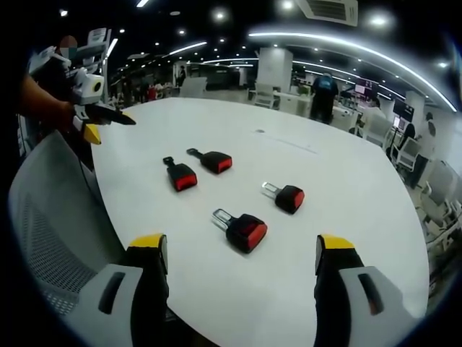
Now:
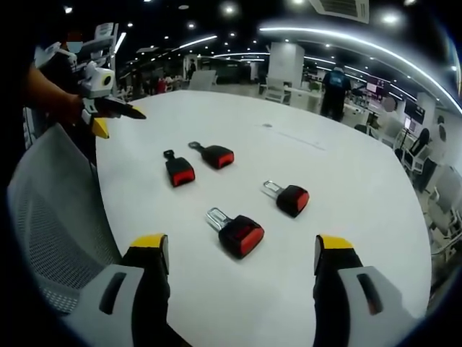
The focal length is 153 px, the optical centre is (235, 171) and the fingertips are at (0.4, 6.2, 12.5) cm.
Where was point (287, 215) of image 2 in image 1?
[286, 212]
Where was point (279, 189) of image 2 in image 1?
[276, 190]
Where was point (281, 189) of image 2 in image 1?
[279, 189]
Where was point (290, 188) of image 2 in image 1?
[287, 188]
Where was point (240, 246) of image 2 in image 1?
[247, 241]
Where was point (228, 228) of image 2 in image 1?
[234, 226]
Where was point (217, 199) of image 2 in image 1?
[220, 202]
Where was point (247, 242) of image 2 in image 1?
[253, 237]
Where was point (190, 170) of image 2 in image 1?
[192, 176]
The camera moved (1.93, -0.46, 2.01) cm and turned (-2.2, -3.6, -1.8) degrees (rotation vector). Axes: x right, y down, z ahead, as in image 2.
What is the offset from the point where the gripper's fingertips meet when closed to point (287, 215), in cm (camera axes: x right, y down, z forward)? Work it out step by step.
Match in image 1: (286, 212)
Lens distortion: small
Without the rotation = (286, 212) rotated by (2.2, 3.6, 1.8) degrees = (295, 208)
Disparity in x = 295 − 287 = 8 px, too small to triangulate
Estimated depth ≈ 24.5 cm
Right of the camera ≈ 9.0 cm
Down from the camera ≈ 7.4 cm
Offset = (right, down, depth) − fingertips = (9.0, 7.4, 24.5) − (0.4, 6.2, 12.5) = (8.6, 1.2, 12.0) cm
Between the fingers? no
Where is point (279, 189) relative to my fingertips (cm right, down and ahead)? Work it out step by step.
Match in image 1: (276, 190)
Lens distortion: small
Without the rotation = (276, 190) rotated by (2.2, 3.6, 1.8) degrees = (286, 186)
Disparity in x = 286 − 279 = 7 px, too small to triangulate
Estimated depth ≈ 28.5 cm
Right of the camera ≈ 8.4 cm
Down from the camera ≈ 3.4 cm
Offset = (right, down, depth) − fingertips = (8.4, 3.4, 28.5) − (0.4, 6.2, 12.5) = (8.0, -2.8, 16.0) cm
Between the fingers? no
